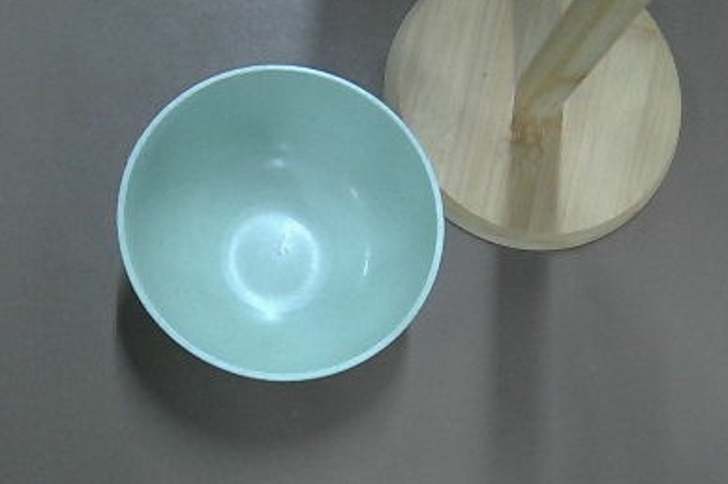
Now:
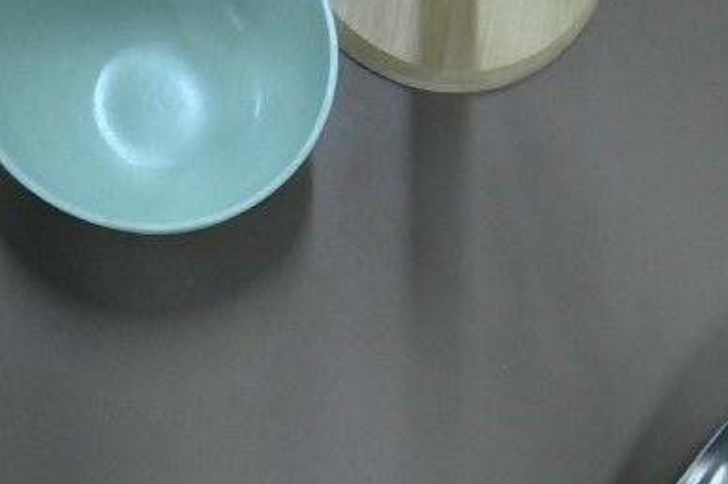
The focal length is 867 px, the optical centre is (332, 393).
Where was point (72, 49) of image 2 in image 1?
[206, 210]
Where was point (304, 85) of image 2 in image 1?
[411, 252]
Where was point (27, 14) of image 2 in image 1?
[174, 183]
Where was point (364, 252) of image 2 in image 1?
[452, 391]
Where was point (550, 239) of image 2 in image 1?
[620, 384]
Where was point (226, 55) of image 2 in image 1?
[338, 217]
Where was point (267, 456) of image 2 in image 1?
out of view
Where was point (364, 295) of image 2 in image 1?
[451, 430]
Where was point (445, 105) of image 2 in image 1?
[528, 261]
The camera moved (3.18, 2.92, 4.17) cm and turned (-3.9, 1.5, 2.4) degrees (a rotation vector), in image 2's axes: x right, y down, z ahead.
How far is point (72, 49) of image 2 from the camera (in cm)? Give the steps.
In image 1: (206, 210)
Lens distortion: small
With the camera's turn undone = (206, 210) rotated by (3.9, -1.5, -2.4) degrees = (171, 153)
Disparity in y = 153 - 49 = 104 px
Pixels from centre = 153 - 393 = -240 px
Depth = (focal length × move down - pixels from centre × move ahead) / disparity = (867 × 2.92 - (-240) × 4.17) / 104 = (2531.64 - (-1000.8)) / 104 = 3532.44 / 104 = 34.0 cm
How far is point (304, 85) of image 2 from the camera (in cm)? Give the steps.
In image 1: (411, 252)
Lens distortion: small
With the camera's turn undone = (411, 252) rotated by (3.9, -1.5, -2.4) degrees = (382, 188)
Disparity in y = 188 - 85 = 103 px
Pixels from centre = 188 - 393 = -205 px
Depth = (focal length × move down - pixels from centre × move ahead) / disparity = (867 × 2.92 - (-205) × 4.17) / 103 = (2531.64 - (-854.85)) / 103 = 3386.49 / 103 = 32.9 cm
